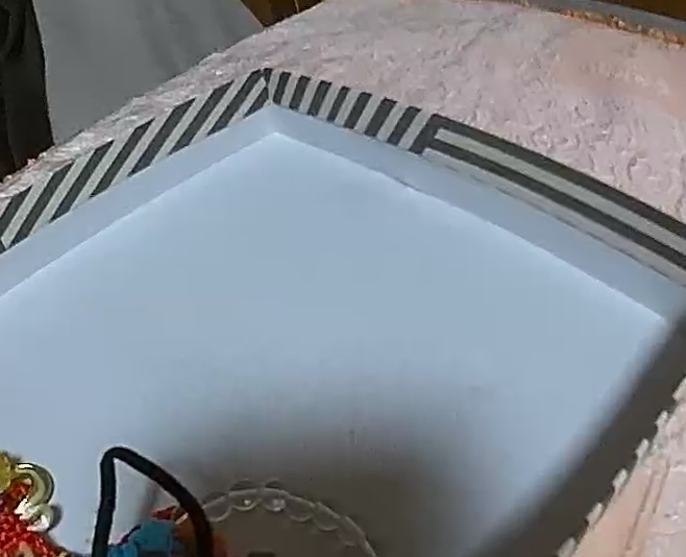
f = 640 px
How far away from the viewer does pixel (18, 0) sit, in cm? Round it. Number only.
=> 75
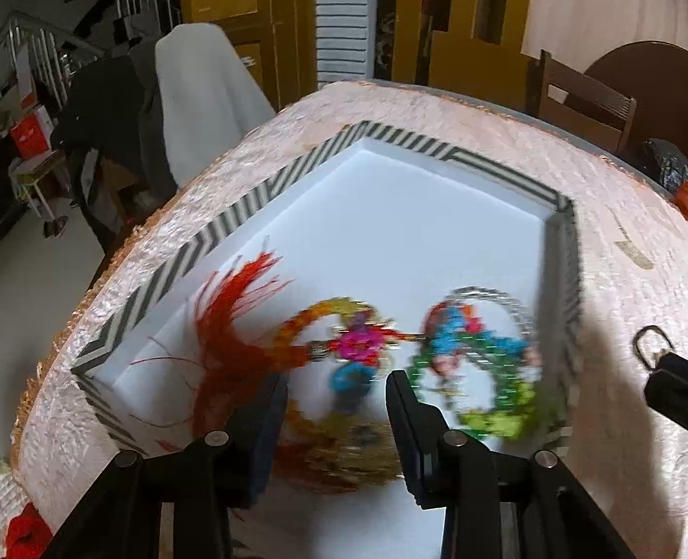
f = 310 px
How far away from the viewer does pixel (512, 61) sit, in cm? Round it. Number only.
=> 70
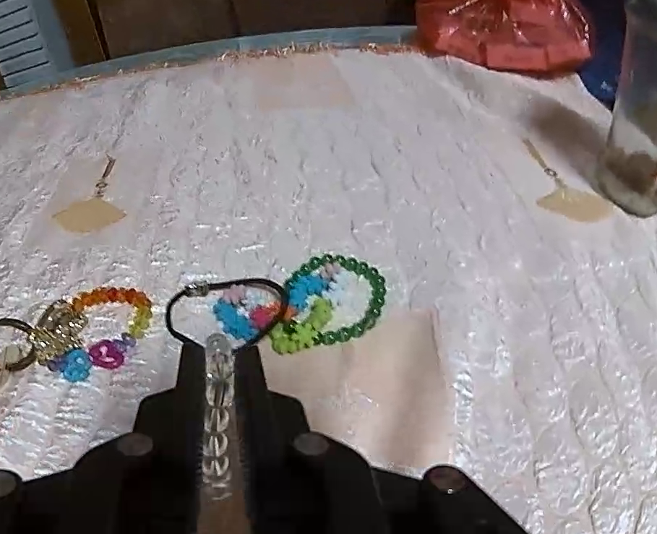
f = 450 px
How far away from the viewer does pixel (412, 384) sit, in cm? Round it. Number only.
=> 21
